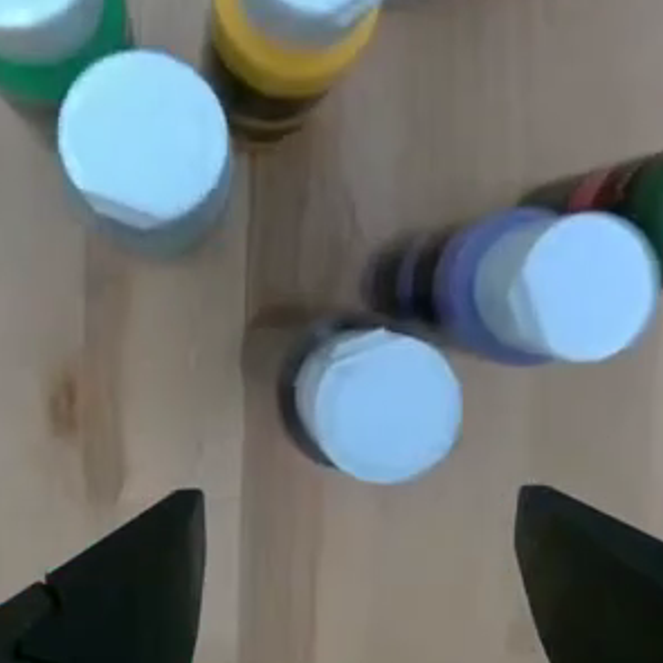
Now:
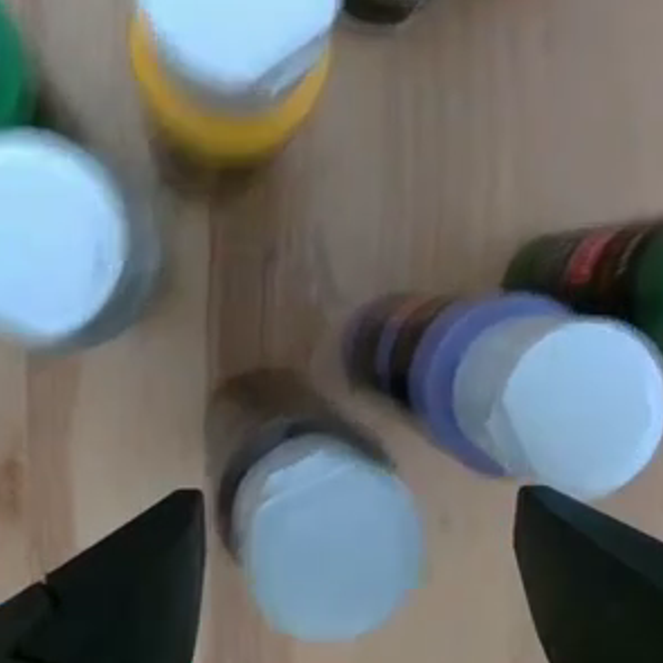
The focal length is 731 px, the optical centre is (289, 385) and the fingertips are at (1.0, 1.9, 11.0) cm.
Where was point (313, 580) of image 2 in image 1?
[373, 427]
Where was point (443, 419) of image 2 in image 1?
[466, 311]
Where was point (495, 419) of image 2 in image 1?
[515, 292]
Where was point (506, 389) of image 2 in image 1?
[524, 266]
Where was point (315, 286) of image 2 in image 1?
[342, 228]
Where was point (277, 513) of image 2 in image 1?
[343, 376]
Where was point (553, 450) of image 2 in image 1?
[561, 321]
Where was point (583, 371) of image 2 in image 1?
[586, 254]
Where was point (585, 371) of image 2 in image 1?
[588, 254]
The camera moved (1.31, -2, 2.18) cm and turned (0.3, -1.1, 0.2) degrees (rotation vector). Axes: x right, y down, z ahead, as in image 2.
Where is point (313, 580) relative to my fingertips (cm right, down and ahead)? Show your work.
Same point in image 1: (373, 427)
Lens distortion: small
Without the rotation = (373, 427) rotated by (-0.3, 1.1, -0.2) degrees = (387, 431)
Parallax in y = 431 - 580 = -149 px
Pixels from centre = 431 - 385 = 46 px
Depth = (focal length * move down - pixels from centre * move ahead) / parallax = (731 * (-2) - 46 * 2.18) / (-149) = (-1462 - 100.28) / (-149) = -1562.28 / (-149) = 10.5 cm
Right of the camera = (x - centre x) * depth / focal length = (313 - 289) * 10.5 / 731 = 0.3 cm
Down from the camera = (y - centre y) * depth / focal length = (580 - 385) * 10.5 / 731 = 2.8 cm
Offset = (right, down, depth) - fingertips = (0.3, 2.8, 10.5) - (1.0, 1.9, 11.0) = (-0.7, 0.9, -0.5) cm
Would the fingertips close on that exact spot? yes
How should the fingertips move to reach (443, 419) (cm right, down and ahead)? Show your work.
Same point in image 1: (466, 311)
Lens distortion: small
Without the rotation = (466, 311) rotated by (-0.3, 1.1, -0.2) degrees = (481, 314)
Parallax in y = 314 - 419 = -105 px
Pixels from centre = 314 - 385 = -71 px
Depth = (focal length * move down - pixels from centre * move ahead) / parallax = (731 * (-2) - (-71) * 2.18) / (-105) = (-1462 - (-154.78)) / (-105) = -1307.22 / (-105) = 12.4 cm
Right of the camera = (x - centre x) * depth / focal length = (443 - 289) * 12.4 / 731 = 2.6 cm
Down from the camera = (y - centre y) * depth / focal length = (419 - 385) * 12.4 / 731 = 0.6 cm
Offset = (right, down, depth) - fingertips = (2.6, 0.6, 12.4) - (1.0, 1.9, 11.0) = (1.6, -1.3, 1.4) cm
Would the fingertips close on that exact spot? no
